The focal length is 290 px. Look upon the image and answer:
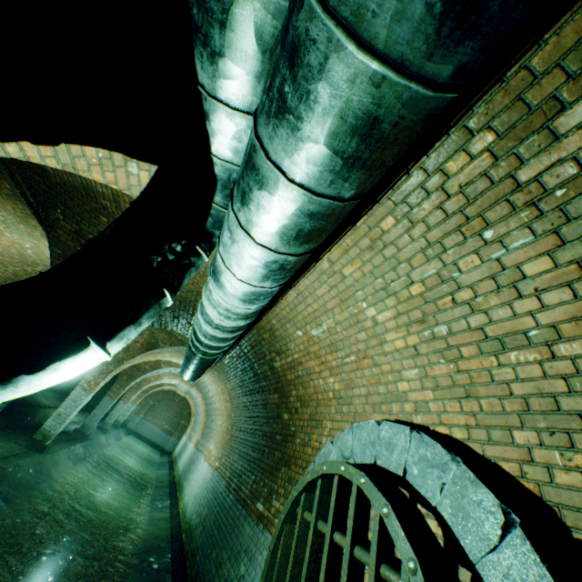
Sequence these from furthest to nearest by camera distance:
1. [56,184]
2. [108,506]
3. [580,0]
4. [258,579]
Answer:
1. [108,506]
2. [56,184]
3. [258,579]
4. [580,0]

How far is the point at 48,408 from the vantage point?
17109mm

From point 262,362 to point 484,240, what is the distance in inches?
194

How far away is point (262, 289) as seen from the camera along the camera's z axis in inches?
83.6

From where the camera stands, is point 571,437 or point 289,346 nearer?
point 571,437

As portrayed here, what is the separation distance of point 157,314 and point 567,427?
248cm

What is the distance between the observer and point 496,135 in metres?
1.53

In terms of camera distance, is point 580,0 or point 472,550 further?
point 472,550

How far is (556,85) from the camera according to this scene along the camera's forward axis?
129 centimetres

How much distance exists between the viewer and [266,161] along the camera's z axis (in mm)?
1172

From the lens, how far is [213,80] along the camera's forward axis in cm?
139

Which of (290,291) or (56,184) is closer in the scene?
(290,291)

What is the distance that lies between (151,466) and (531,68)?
2228cm

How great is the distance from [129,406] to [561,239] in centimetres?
2610

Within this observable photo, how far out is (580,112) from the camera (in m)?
1.28

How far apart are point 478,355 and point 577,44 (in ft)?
5.52

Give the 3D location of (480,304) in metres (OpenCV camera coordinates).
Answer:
(1.27, 0.09, 1.95)

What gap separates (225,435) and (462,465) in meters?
9.65

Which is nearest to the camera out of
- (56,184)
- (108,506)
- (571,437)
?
(571,437)

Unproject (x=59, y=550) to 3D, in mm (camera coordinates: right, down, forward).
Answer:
(-4570, 5127, 5746)

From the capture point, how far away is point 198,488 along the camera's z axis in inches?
373

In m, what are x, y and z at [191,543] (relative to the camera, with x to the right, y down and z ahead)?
(-2.37, 6.02, 6.94)

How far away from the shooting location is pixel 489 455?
1.94 metres
